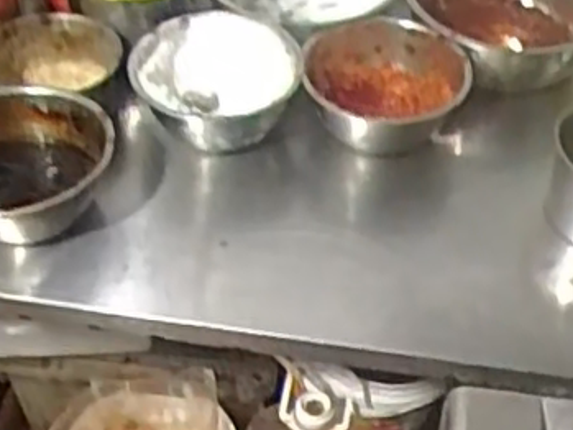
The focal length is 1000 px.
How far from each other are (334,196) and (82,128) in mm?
260

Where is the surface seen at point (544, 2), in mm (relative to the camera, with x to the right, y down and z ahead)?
(328, -271, 1269)

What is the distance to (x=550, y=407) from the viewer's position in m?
0.85

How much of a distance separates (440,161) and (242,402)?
1.641 ft

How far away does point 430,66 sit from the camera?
44.59 inches

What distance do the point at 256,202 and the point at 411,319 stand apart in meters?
0.24

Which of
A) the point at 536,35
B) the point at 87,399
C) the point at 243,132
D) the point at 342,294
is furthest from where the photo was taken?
the point at 87,399

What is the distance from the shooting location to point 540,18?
1.28 m

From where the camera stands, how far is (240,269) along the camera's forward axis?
0.97 meters

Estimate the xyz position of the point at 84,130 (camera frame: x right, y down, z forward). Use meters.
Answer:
(-0.201, -0.084, 1.017)

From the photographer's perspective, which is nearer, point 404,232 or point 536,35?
point 404,232

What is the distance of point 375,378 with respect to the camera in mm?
1362

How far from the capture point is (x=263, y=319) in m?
0.92

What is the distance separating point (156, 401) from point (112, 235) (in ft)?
1.75

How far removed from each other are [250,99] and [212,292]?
0.24 m

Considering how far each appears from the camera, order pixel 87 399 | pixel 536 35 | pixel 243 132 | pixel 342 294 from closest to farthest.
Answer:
pixel 342 294, pixel 243 132, pixel 536 35, pixel 87 399

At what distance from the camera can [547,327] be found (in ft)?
3.04

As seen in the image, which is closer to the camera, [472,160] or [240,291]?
[240,291]

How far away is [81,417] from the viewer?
1.40 metres

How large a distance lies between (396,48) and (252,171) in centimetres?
22.2

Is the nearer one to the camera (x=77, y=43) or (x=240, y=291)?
(x=240, y=291)

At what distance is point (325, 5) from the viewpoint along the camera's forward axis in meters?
1.30

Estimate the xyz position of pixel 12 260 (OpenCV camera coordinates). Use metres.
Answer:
(-0.261, 0.043, 0.972)
